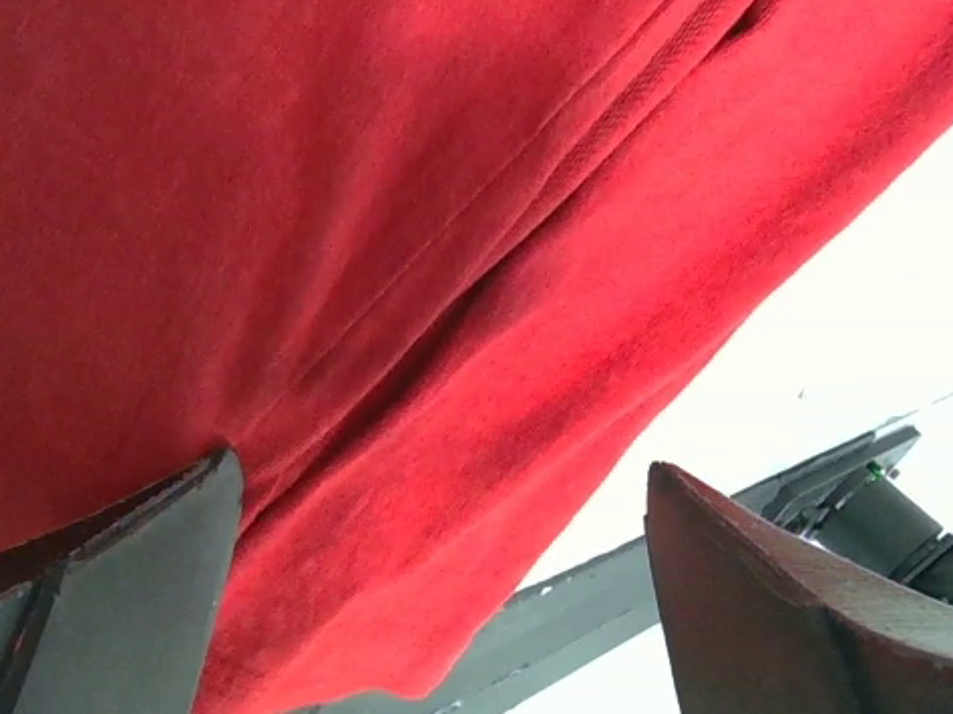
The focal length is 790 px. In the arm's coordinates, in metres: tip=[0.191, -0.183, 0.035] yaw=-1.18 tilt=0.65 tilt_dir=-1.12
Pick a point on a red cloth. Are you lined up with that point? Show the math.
Red cloth: pixel (385, 196)
Going straight down, the gripper lands at: (381, 407)
Error right in the image ≈ 0.008 m
Error up in the image ≈ 0.046 m
Image right, in the arm's axes = (cos(yaw), sin(yaw)) = (cos(-1.18), sin(-1.18)) = (0.381, -0.925)
Image up, in the arm's axes = (-sin(yaw), cos(yaw)) = (0.925, 0.381)
Move = error right × image right + error up × image up = 0.008 × (0.381, -0.925) + 0.046 × (0.925, 0.381) = (0.046, 0.010) m
New position = tip + move = (0.191, -0.183) + (0.046, 0.010) = (0.237, -0.173) m
Distance to move = √(0.046² + 0.010²) = 0.047 m
Lined up (within 0.02 m)? 0.047 ≥ 0.02, so no
